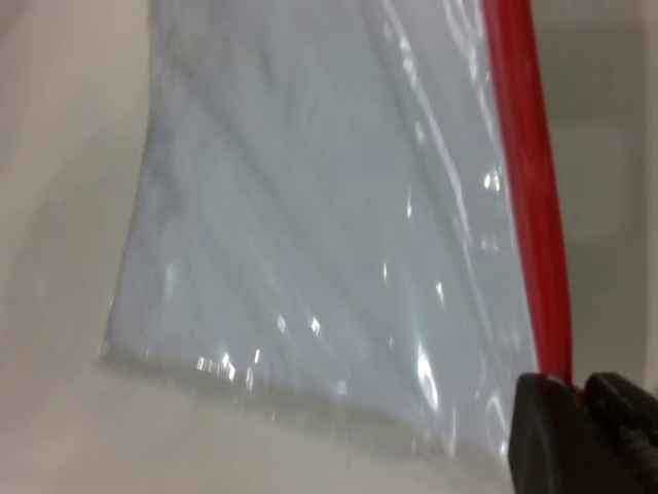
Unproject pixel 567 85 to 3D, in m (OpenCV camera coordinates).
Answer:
(0.072, -0.049, 0.186)

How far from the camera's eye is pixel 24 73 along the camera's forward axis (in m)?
0.39

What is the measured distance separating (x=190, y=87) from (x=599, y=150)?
0.610 ft

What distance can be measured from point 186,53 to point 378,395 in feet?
0.62

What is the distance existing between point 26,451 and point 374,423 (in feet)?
0.64

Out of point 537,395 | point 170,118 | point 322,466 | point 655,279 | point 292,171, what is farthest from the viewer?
point 170,118

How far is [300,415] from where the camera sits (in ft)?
0.71

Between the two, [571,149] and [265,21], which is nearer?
[571,149]

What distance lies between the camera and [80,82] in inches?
13.72

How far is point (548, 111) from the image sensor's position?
188mm

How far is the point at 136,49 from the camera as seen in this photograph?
1.065 feet

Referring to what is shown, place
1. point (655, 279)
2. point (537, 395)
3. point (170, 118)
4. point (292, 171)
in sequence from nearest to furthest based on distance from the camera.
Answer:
point (537, 395) < point (655, 279) < point (292, 171) < point (170, 118)

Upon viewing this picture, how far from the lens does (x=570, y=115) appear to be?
0.18 metres

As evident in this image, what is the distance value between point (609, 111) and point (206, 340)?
6.54 inches

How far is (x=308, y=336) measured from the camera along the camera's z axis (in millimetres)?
224

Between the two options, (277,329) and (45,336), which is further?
(45,336)

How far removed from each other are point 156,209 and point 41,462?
0.428 ft

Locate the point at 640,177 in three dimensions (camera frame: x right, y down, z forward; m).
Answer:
(0.085, -0.020, 0.169)

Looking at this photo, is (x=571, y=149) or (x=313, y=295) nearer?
(x=571, y=149)

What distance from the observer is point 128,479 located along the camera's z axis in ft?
0.84

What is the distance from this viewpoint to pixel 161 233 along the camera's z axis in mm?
283

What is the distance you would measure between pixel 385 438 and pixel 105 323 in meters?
0.15

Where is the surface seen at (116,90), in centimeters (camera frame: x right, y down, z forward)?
(-10.7, -8.4, 32.5)
